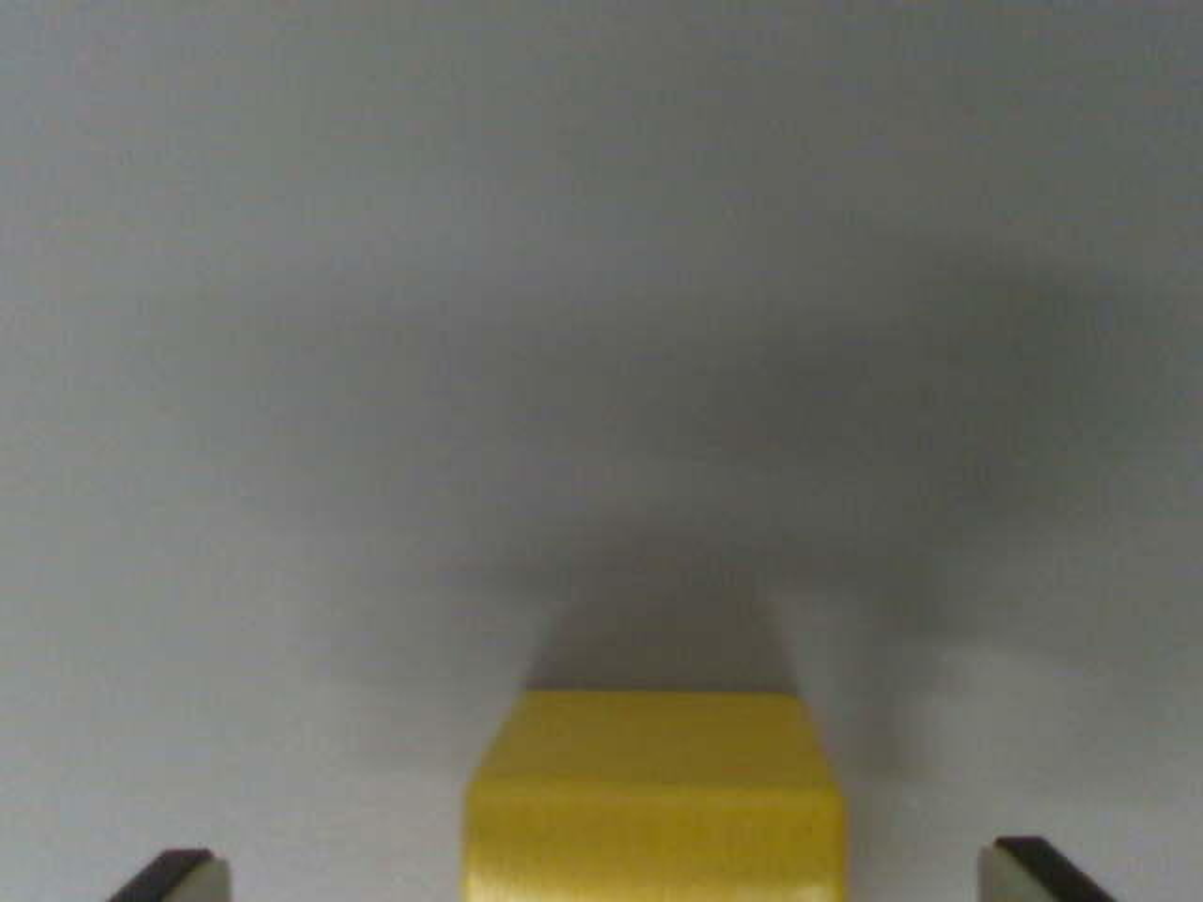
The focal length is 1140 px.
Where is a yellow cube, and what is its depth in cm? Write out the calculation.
Location: (624, 797)
Edges: (467, 796), (839, 796)
Apparent span = 839 - 467 = 372 px
Real span: about 4.3 cm
Distance from the camera = focal length * real span / apparent span = 1140 * 4.3 / 372 = 13.2 cm
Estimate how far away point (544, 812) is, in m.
0.133
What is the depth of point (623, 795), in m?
0.134
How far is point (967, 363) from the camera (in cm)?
16.9
